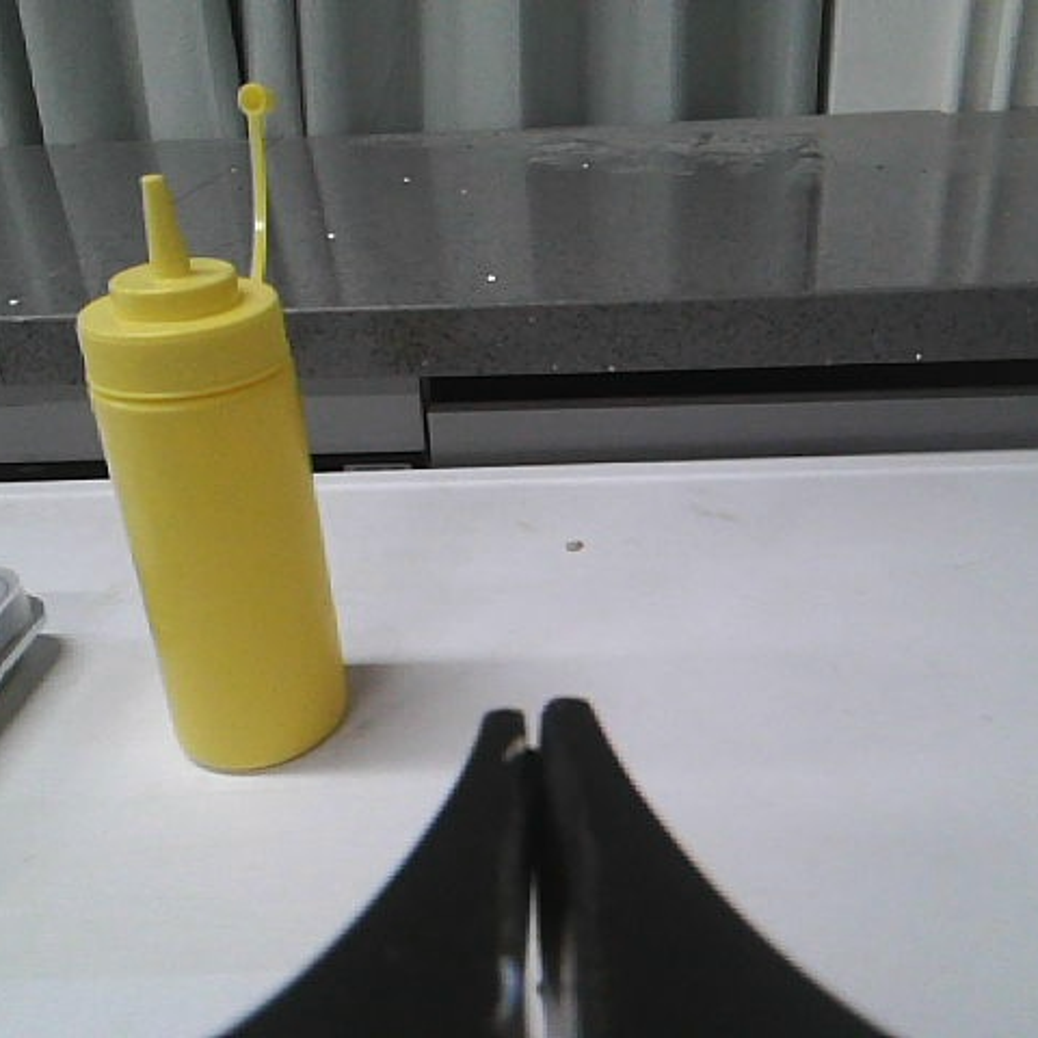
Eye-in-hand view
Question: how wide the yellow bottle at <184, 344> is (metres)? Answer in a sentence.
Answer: Edge to edge, the yellow bottle at <184, 344> spans 0.057 m.

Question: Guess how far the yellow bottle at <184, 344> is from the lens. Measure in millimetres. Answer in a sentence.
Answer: In this image, the depth of the yellow bottle at <184, 344> is roughly 299 mm.

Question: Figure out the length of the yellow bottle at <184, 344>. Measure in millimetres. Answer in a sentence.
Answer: Physically, the yellow bottle at <184, 344> is about 195 mm in length.

